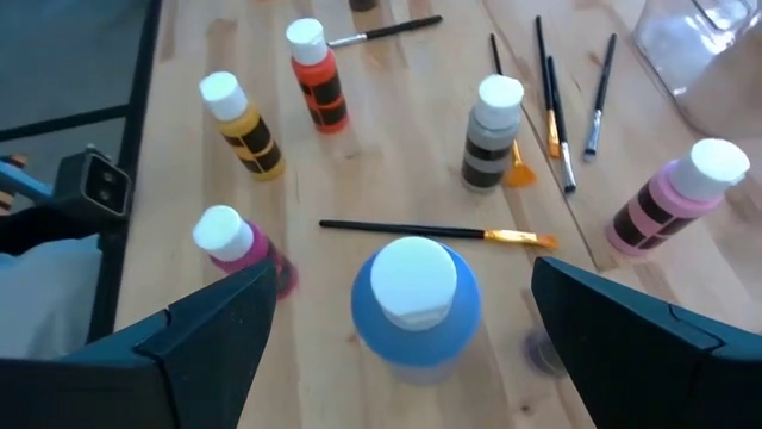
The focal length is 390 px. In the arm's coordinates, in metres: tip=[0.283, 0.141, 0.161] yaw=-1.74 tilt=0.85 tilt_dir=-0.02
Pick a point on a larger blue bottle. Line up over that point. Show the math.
Larger blue bottle: at (414, 292)
Going straight down, the gripper lands at: (418, 287)
Gap right in the image ~ -0.002 m
Gap up in the image ~ -0.001 m
Image right, in the arm's axes = (cos(yaw), sin(yaw)) = (cos(-1.74), sin(-1.74)) = (-0.168, -0.986)
Image up, in the arm's axes = (-sin(yaw), cos(yaw)) = (0.986, -0.168)
Move = gap right * image right + gap up * image up = -0.002 * (-0.168, -0.986) + (-0.001) * (0.986, -0.168) = (-0.001, 0.002) m
New position = tip + move = (0.283, 0.141) + (-0.001, 0.002) = (0.282, 0.143) m
Distance to move = sqrt((-0.001)**2 + 0.002**2) = 0.002 m
Lined up before the move (within 0.02 m)? 0.002 < 0.02, so yes
